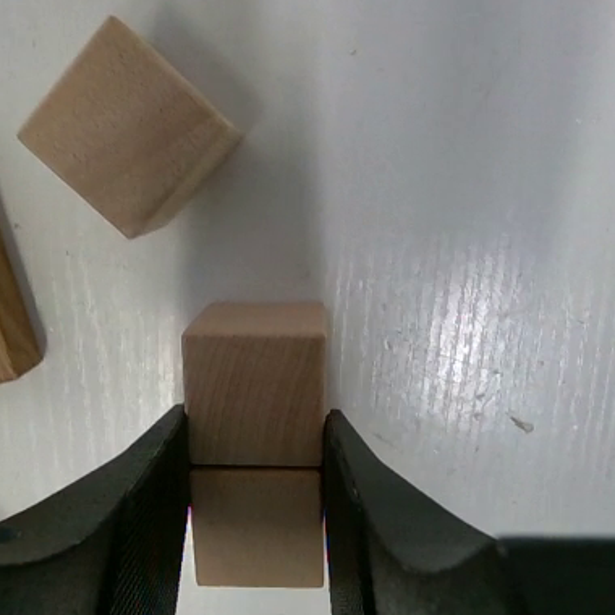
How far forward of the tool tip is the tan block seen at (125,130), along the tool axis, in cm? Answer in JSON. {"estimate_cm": 2.6}
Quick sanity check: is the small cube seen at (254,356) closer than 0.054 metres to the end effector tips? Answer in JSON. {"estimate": true}
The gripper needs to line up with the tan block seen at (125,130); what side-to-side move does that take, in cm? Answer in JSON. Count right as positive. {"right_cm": -2.4}
